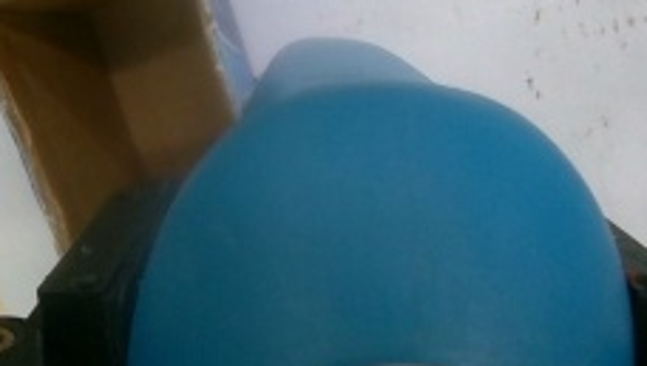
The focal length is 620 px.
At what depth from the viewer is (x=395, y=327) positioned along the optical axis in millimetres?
64

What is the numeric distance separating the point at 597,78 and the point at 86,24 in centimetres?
34.6

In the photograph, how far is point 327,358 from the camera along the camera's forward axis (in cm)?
6.3

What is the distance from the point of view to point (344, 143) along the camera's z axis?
75mm

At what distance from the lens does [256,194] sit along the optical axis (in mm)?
73

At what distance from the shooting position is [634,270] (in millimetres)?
86

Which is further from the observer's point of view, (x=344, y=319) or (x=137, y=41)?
(x=137, y=41)

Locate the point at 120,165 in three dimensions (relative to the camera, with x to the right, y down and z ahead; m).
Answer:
(-0.128, -0.011, 0.380)

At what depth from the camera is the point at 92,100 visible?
367 mm

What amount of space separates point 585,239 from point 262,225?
0.132ft

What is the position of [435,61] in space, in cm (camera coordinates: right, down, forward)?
(7.5, -8.3, 42.7)

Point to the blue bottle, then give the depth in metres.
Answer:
(378, 296), 0.066 metres

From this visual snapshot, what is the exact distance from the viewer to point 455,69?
0.429 m

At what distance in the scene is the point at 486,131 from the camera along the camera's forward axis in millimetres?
80

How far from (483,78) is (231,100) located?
22.6 cm

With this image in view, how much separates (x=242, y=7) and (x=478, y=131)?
0.359 metres

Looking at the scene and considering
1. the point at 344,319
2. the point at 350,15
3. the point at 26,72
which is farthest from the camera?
the point at 350,15

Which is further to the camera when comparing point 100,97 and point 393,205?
point 100,97
